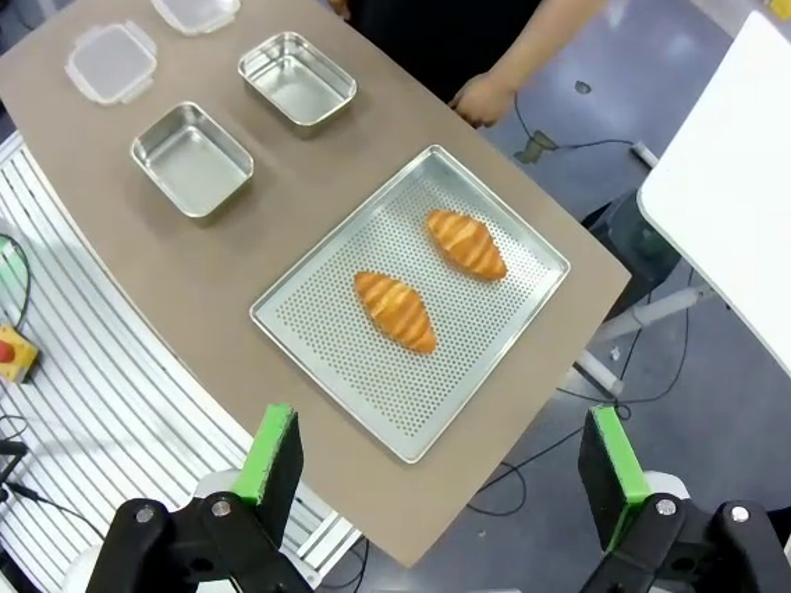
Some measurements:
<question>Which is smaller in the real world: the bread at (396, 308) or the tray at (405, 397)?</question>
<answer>the bread</answer>
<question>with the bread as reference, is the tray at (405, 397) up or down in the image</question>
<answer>down</answer>
